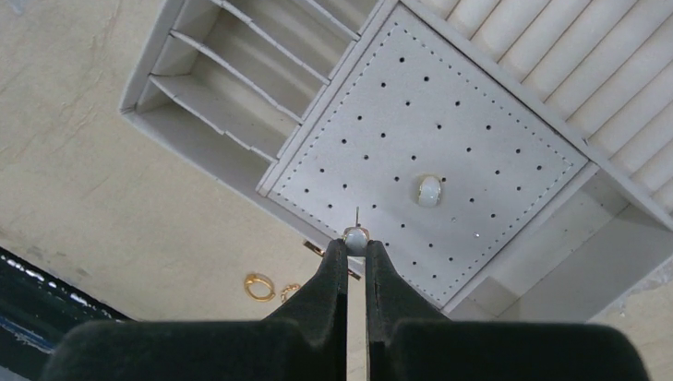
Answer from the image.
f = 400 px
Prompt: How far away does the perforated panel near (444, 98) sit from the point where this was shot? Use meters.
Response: about 0.159 meters

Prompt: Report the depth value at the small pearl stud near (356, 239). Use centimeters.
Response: about 13.8 centimeters

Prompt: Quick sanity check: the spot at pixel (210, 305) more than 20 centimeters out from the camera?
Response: yep

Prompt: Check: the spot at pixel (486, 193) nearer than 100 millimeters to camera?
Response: nope

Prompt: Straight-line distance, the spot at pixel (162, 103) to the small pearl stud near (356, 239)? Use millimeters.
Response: about 106 millimeters

